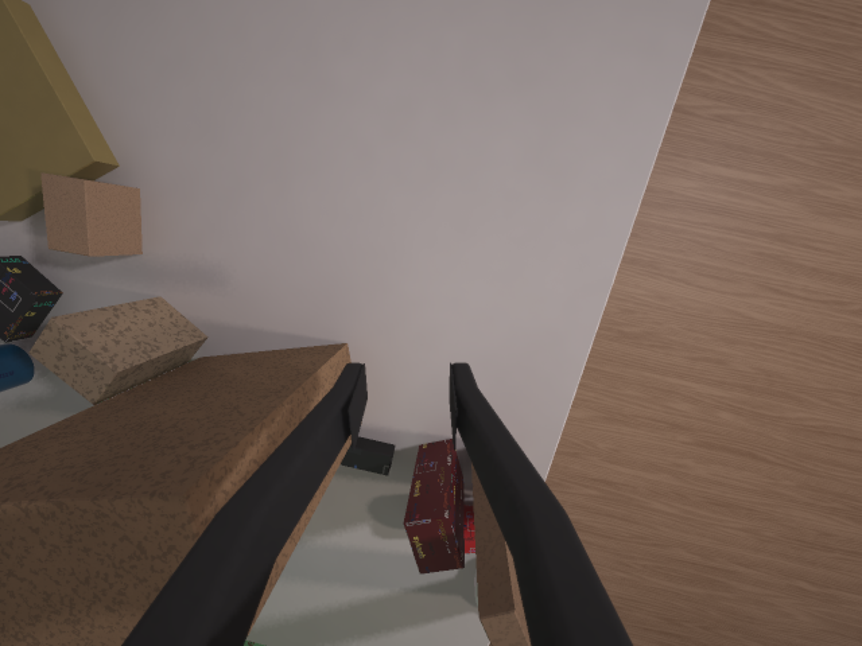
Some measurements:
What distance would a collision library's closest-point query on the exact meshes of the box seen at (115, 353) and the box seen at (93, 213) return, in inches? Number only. 1.7
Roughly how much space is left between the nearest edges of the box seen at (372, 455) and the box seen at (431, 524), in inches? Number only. 1.0
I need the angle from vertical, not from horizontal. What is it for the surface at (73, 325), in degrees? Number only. 1
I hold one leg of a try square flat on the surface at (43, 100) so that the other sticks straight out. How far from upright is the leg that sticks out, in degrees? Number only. 0
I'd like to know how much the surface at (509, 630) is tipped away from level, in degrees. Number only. 0
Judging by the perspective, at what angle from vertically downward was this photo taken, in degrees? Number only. 14
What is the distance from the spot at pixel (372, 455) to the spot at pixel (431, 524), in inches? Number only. 4.3
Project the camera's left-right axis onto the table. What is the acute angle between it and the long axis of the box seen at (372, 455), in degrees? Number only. 12
